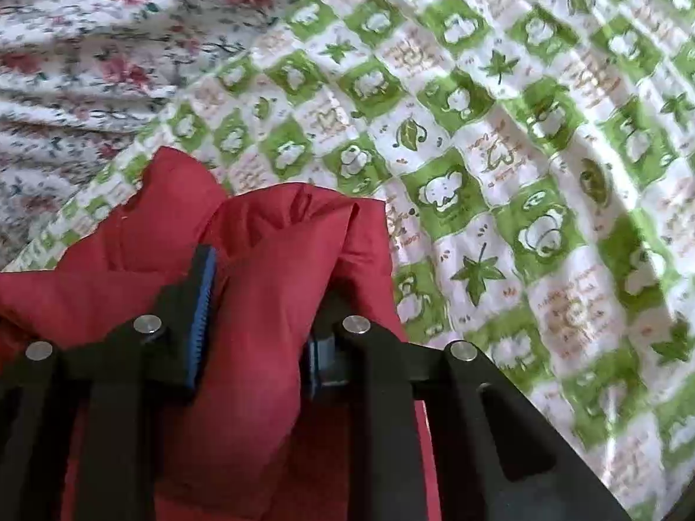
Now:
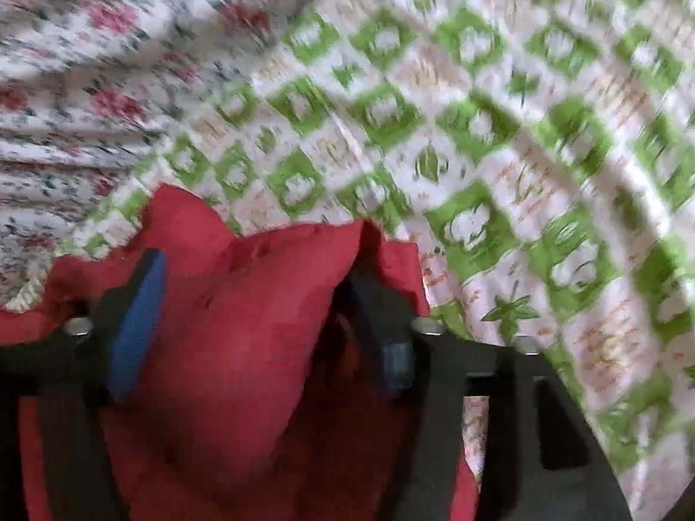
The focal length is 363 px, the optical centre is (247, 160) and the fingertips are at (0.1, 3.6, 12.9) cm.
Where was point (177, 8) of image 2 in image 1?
out of view
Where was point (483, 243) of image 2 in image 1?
[455, 206]
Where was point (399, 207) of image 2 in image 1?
[379, 171]
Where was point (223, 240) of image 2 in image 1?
[217, 200]
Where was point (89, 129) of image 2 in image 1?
[98, 94]
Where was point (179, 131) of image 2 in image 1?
[182, 99]
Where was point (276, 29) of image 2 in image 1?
[277, 8]
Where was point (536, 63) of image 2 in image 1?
[515, 47]
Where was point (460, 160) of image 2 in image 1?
[437, 131]
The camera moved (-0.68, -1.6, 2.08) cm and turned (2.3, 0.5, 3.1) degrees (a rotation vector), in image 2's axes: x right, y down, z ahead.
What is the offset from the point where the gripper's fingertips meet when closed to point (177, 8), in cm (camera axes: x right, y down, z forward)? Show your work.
Same point in image 1: out of view, so can't triangulate
Estimated depth ≈ 27.6 cm
Right of the camera ≈ -5.8 cm
Down from the camera ≈ -12.6 cm
Offset = (right, down, depth) - fingertips = (-5.8, -12.6, 27.6) - (0.1, 3.6, 12.9) = (-5.9, -16.2, 14.7) cm
If I closed now, would that point be between the fingertips? no
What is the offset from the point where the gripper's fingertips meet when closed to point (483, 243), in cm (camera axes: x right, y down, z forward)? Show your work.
Same point in image 1: (455, 206)
Lens distortion: too large to triangulate
Estimated depth ≈ 15.0 cm
Right of the camera ≈ 11.8 cm
Down from the camera ≈ 4.1 cm
Offset = (right, down, depth) - fingertips = (11.8, 4.1, 15.0) - (0.1, 3.6, 12.9) = (11.7, 0.5, 2.1) cm
If I closed now, would that point be between the fingertips? no
